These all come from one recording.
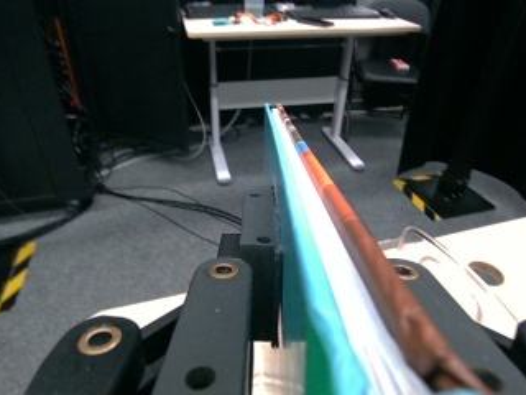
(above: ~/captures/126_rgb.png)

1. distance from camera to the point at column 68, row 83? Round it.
Roughly 1.8 m
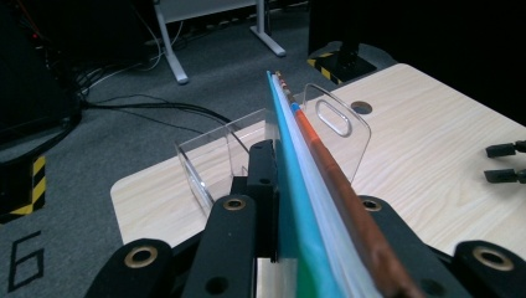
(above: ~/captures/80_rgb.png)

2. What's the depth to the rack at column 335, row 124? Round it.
Roughly 0.4 m
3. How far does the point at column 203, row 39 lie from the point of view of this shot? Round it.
Roughly 2.2 m
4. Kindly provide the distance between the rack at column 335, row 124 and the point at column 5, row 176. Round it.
Roughly 1.6 m
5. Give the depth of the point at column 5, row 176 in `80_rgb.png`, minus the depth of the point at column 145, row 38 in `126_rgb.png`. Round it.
-0.3 m
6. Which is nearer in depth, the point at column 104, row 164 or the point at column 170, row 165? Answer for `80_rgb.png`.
The point at column 170, row 165
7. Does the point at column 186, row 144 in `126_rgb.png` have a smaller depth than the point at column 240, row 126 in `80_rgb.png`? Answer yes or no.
No
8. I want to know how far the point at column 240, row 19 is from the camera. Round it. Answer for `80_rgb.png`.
Roughly 2.5 m
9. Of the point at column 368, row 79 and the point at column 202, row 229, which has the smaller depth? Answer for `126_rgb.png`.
The point at column 202, row 229
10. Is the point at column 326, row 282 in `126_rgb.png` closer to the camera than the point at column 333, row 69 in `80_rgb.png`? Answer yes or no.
Yes
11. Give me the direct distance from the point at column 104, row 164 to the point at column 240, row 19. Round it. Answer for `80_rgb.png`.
Roughly 1.8 m
